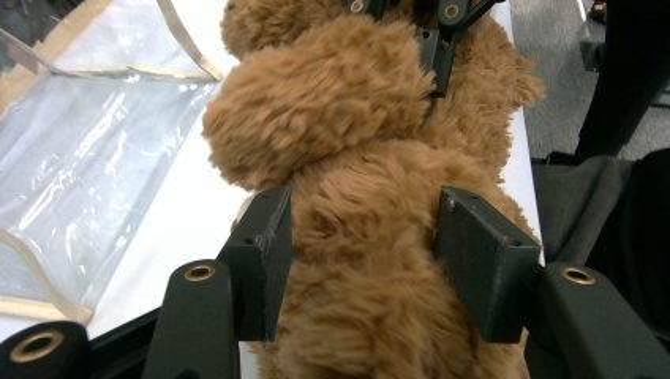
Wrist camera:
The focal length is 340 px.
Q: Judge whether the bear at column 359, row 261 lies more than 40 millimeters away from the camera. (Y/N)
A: Y
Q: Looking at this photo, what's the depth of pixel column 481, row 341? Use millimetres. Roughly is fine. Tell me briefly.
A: 86 millimeters or so.
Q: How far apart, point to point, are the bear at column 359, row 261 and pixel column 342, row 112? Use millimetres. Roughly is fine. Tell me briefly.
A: It's about 55 millimeters.
